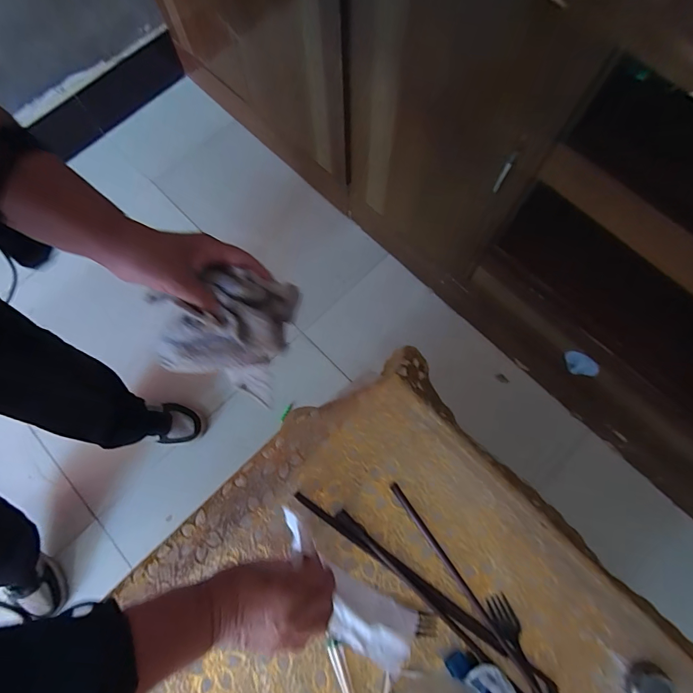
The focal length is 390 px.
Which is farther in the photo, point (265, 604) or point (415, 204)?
point (415, 204)

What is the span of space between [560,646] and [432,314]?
688mm

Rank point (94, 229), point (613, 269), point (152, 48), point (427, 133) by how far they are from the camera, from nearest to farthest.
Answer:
1. point (94, 229)
2. point (613, 269)
3. point (427, 133)
4. point (152, 48)

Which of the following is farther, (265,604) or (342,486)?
(342,486)

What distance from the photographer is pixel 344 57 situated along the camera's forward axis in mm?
642

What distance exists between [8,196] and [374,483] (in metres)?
0.390

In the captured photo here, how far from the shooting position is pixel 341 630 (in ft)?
1.169

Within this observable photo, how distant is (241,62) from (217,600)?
95.6cm

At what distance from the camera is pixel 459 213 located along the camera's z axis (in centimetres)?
73.5

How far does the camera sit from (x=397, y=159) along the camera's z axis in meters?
0.735

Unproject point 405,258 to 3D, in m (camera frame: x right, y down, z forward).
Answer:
(0.138, -0.206, 0.923)

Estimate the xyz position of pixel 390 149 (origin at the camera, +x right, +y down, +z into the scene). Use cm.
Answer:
(8.0, -36.3, 72.8)

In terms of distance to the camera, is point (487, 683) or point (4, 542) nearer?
point (487, 683)

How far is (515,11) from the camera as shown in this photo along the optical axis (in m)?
0.376

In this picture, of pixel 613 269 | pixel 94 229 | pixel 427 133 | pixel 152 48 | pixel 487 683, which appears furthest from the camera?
pixel 152 48

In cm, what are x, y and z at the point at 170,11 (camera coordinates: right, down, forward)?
(-39.5, -74.6, 87.3)

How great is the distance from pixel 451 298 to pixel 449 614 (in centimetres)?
66.1

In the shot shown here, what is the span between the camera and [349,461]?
412 millimetres

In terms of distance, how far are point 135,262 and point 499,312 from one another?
68.4 centimetres

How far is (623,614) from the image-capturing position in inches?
14.76

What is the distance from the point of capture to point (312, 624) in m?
0.316

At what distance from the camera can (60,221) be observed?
0.282 meters

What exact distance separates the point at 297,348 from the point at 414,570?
1.931ft
